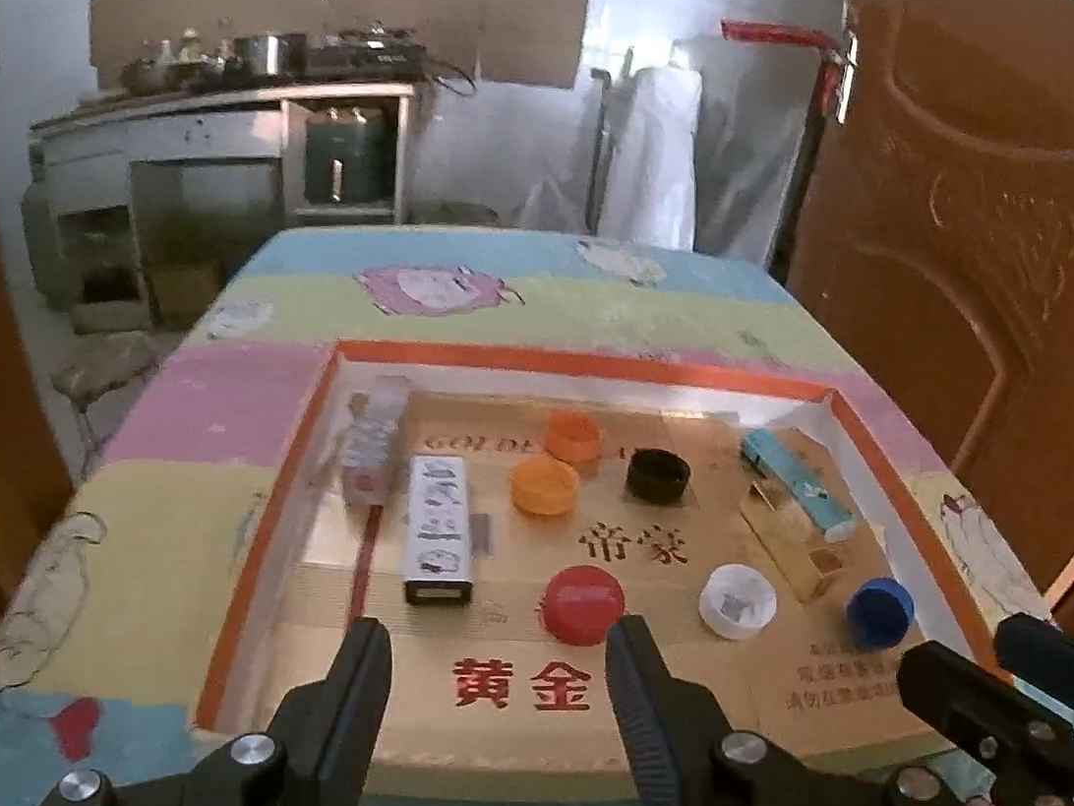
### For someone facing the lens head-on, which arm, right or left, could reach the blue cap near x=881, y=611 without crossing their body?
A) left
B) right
A

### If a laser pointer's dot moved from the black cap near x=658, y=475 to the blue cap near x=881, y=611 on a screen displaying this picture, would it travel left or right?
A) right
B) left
A

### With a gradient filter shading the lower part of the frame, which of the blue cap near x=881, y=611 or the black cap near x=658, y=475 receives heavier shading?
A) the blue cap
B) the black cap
A

